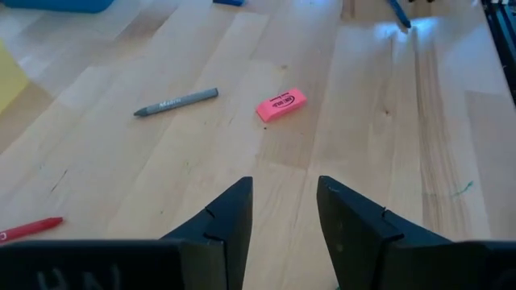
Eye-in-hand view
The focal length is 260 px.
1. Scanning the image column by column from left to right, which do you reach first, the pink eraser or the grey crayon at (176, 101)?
The grey crayon.
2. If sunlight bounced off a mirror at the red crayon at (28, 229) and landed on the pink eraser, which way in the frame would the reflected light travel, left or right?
Right.
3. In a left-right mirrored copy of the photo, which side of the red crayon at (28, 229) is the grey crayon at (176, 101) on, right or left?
Left.
